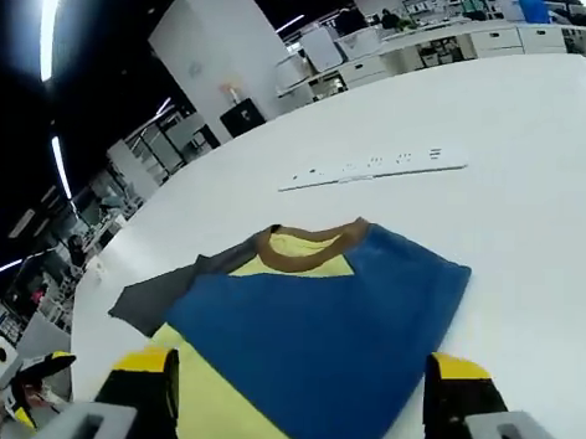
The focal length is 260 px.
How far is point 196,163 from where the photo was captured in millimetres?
1439

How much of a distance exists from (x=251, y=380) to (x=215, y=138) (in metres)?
3.44

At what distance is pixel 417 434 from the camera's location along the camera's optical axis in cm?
9.3

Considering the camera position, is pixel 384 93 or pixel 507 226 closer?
pixel 507 226

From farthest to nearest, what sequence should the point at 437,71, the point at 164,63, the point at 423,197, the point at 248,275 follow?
1. the point at 164,63
2. the point at 437,71
3. the point at 248,275
4. the point at 423,197

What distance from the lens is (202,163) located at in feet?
4.20

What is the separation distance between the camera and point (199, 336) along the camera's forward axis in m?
0.24

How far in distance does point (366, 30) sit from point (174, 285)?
7.576 ft

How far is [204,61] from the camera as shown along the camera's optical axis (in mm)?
2406

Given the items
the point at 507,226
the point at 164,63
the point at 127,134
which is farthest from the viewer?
the point at 127,134

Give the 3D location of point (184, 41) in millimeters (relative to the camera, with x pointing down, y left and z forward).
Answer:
(-2046, 1237, 2290)

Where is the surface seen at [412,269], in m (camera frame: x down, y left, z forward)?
(0.038, -0.091, 0.181)

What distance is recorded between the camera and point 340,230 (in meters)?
0.27

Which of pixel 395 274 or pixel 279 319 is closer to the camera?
pixel 395 274

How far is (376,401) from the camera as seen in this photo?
0.12 m

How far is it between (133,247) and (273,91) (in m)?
2.42

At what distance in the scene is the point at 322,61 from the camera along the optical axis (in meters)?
2.02

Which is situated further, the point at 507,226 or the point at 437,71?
the point at 437,71

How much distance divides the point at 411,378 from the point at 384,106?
56.1 cm

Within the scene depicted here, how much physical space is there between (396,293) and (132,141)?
20.568 ft

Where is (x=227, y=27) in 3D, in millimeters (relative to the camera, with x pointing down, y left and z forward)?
(-2101, 713, 2230)

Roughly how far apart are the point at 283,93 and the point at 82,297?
2.39 metres

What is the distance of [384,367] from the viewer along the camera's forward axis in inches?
5.20
